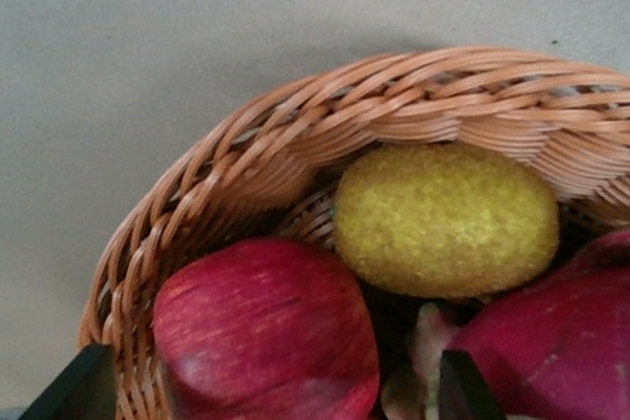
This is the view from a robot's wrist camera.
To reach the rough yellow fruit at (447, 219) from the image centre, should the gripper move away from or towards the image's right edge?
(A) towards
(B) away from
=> A
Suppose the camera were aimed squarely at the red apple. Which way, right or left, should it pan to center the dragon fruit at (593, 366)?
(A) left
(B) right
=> B
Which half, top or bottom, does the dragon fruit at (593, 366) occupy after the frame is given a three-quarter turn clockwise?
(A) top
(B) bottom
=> A
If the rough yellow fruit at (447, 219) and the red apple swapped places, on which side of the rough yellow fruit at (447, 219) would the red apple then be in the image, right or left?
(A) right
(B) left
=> A
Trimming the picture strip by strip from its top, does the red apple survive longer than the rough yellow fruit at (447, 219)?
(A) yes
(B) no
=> A
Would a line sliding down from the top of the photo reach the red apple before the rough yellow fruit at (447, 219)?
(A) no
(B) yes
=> A
